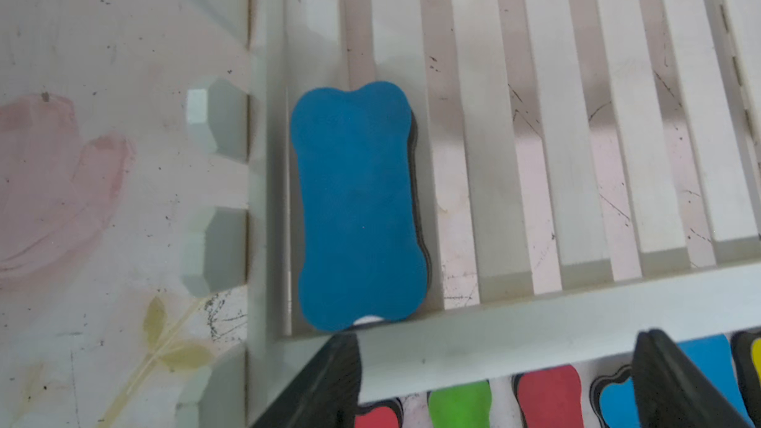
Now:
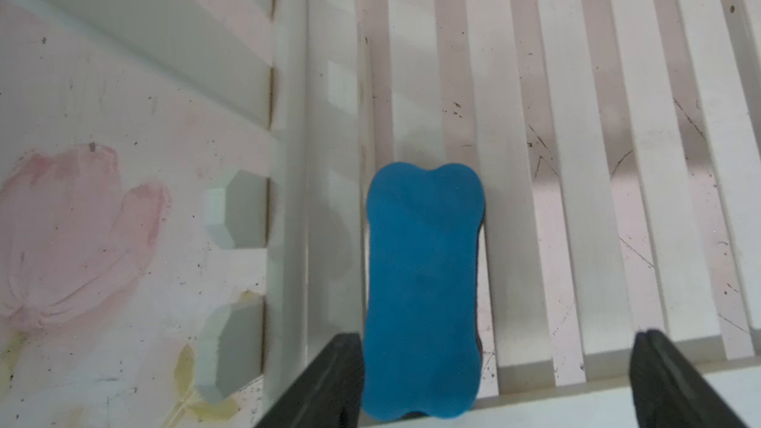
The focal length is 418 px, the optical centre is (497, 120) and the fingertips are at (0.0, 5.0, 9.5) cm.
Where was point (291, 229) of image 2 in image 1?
[272, 147]
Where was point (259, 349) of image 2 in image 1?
[243, 258]
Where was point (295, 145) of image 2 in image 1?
[275, 66]
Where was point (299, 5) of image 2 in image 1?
out of view
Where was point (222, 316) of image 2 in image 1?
[206, 215]
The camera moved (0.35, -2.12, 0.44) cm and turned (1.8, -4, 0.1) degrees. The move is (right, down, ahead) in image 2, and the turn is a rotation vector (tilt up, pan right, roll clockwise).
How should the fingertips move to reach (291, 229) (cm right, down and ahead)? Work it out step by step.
Match in image 1: (272, 147)
Lens distortion: small, but non-square pixels can throw off triangulation
Depth by eye ≈ 13.7 cm
Right of the camera ≈ -6.7 cm
Down from the camera ≈ 3.4 cm
From the fingertips = (right, down, depth) − fingertips = (-6.7, 3.4, 13.7) − (0.0, 5.0, 9.5) = (-6.7, -1.6, 4.2) cm
If I closed now, would that point be between the fingertips? no
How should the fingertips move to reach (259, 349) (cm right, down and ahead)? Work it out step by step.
Match in image 1: (243, 258)
Lens distortion: small
Corrected for the turn = (243, 258) rotated by (-1.8, 4, -0.1) degrees = (279, 267)
Parallax in y = 267 − 349 = -82 px
Pixels from centre = 267 − 120 = 147 px
Depth = (focal length × move down − pixels from centre × move ahead) ÷ parallax = (418 × (-2.12) − 147 × 0.44) ÷ (-82) = (-886.16 − 64.68) ÷ (-82) = -950.84 ÷ (-82) = 11.6 cm
Right of the camera ≈ -6.6 cm
Down from the camera ≈ 6.0 cm
From the fingertips = (right, down, depth) − fingertips = (-6.6, 6.0, 11.6) − (0.0, 5.0, 9.5) = (-6.6, 1.0, 2.1) cm
If I closed now, would that point be between the fingertips? no
